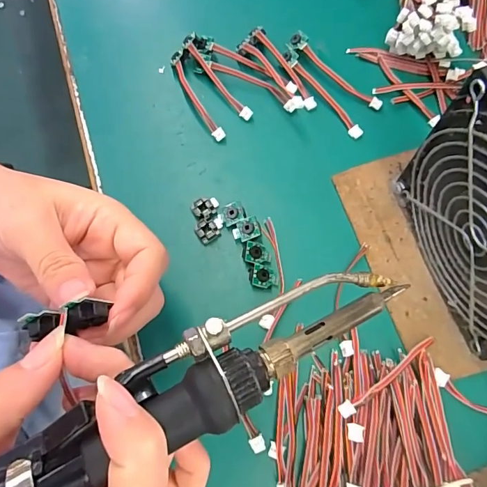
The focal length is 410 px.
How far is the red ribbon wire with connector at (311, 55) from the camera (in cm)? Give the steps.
Opposite edges: (291, 36), (379, 110)
True size ≈ 8.7 cm
Apparent size = √((379 − 291)² + (110 − 36)²) = 115 px
Depth = focal length × true size ÷ apparent size = 410 × 8.7 ÷ 115 = 31.0 cm
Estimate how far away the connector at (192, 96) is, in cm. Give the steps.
Opposite edges: (175, 53), (219, 142)
True size ≈ 7.6 cm
Apparent size = √((219 − 175)² + (142 − 53)²) = 99 px
Depth = focal length × true size ÷ apparent size = 410 × 7.6 ÷ 99 = 31.5 cm
